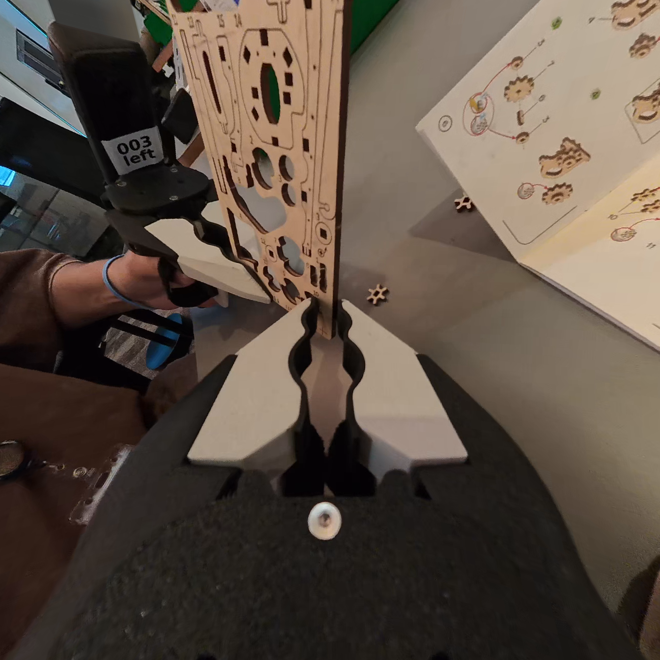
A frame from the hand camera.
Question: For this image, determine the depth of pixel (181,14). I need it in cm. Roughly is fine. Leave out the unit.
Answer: 11

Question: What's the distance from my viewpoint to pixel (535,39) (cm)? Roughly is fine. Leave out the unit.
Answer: 12

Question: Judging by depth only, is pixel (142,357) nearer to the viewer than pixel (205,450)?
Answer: No.

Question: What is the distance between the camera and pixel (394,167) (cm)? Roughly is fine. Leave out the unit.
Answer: 24

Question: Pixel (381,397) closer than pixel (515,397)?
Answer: Yes.

